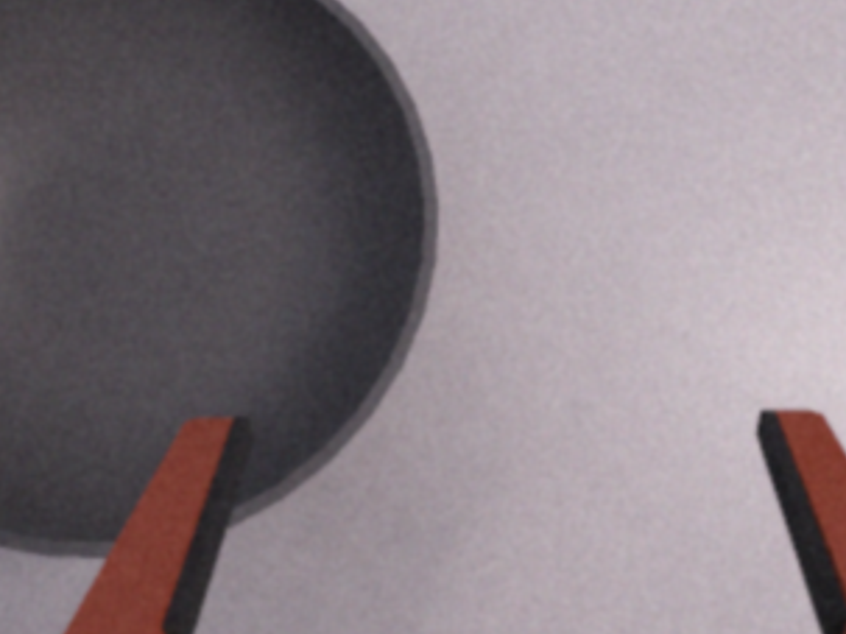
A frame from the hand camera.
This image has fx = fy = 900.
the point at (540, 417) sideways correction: 0.009 m to the right.
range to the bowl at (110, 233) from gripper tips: 0.131 m.
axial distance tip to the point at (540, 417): 0.063 m.
